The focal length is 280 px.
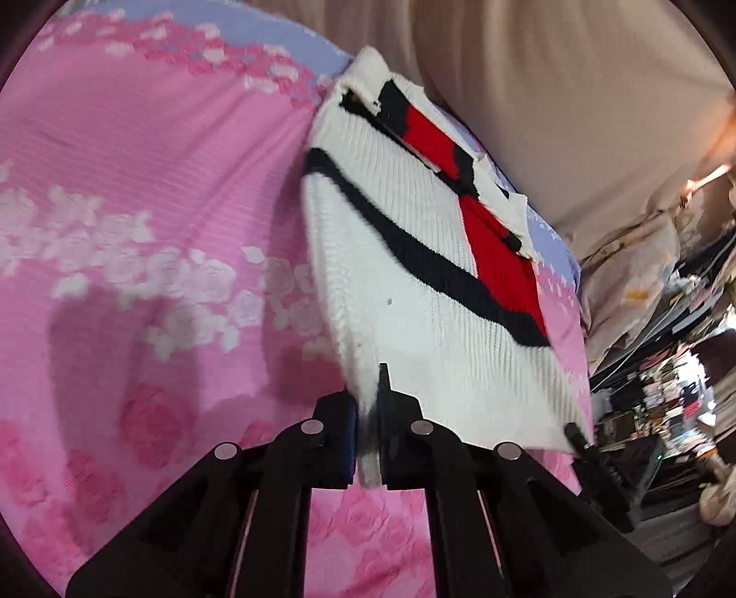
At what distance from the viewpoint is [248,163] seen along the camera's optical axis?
0.17m

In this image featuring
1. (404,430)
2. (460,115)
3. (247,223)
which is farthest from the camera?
(460,115)

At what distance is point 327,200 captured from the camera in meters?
0.16

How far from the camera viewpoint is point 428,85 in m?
0.49

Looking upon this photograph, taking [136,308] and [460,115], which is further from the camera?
[460,115]

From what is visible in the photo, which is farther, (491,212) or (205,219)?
(491,212)

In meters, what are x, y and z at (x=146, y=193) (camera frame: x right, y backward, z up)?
(-0.129, -0.122, 0.064)

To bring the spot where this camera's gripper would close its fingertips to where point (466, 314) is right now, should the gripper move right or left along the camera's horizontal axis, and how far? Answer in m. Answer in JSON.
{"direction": "right", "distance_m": 0.091}

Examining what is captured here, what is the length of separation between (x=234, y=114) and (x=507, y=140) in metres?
0.61

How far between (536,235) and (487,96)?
1.171 feet

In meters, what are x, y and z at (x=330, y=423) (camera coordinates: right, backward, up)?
(-0.010, -0.078, -0.036)

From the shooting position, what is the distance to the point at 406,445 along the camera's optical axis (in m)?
0.07

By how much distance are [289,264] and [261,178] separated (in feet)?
0.22

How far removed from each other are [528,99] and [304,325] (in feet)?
2.13

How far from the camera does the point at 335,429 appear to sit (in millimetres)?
76

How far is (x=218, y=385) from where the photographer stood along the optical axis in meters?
0.13

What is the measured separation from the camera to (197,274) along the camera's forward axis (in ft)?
0.44

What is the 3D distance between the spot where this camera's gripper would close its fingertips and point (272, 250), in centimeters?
9.6

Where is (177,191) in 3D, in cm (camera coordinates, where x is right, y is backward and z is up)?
(-11.4, -13.5, 6.7)

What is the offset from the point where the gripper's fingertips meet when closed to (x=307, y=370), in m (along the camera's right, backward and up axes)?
(-0.033, -0.026, -0.005)

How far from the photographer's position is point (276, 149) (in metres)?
0.19

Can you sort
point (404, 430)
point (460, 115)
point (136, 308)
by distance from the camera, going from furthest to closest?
1. point (460, 115)
2. point (136, 308)
3. point (404, 430)

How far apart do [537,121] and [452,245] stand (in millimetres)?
501

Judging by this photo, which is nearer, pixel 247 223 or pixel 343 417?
pixel 343 417

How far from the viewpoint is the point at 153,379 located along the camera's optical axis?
0.359 feet

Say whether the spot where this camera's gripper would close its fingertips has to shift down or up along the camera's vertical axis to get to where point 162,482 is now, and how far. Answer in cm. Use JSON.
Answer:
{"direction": "down", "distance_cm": 5.7}

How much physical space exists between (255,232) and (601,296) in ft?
3.21
